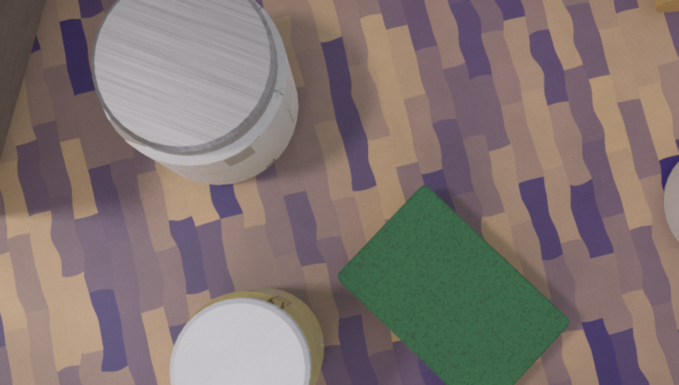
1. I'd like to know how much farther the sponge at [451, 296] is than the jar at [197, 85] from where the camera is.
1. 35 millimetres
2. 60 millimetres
2.
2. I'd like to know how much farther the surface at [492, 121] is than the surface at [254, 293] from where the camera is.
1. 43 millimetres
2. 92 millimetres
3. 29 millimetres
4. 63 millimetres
2.
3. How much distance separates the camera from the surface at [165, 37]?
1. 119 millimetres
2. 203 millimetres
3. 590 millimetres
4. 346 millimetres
4.
